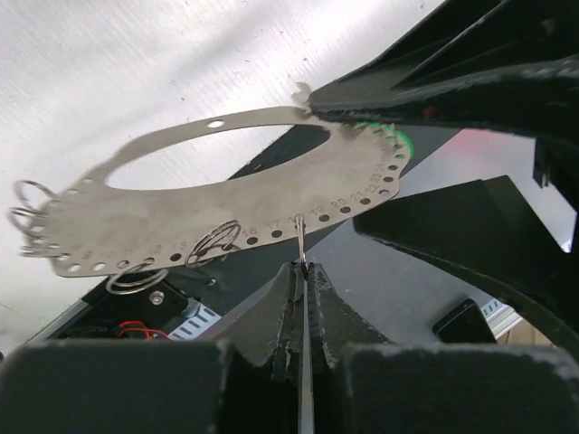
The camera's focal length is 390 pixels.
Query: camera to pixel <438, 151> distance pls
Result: 431 millimeters.
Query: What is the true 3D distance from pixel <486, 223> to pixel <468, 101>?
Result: 80 millimeters.
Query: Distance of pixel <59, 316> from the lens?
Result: 379 millimeters.
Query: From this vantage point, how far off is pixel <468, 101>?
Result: 101 millimeters.
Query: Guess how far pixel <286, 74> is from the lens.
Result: 334 millimeters.
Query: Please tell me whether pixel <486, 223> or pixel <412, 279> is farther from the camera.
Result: Pixel <412, 279>.
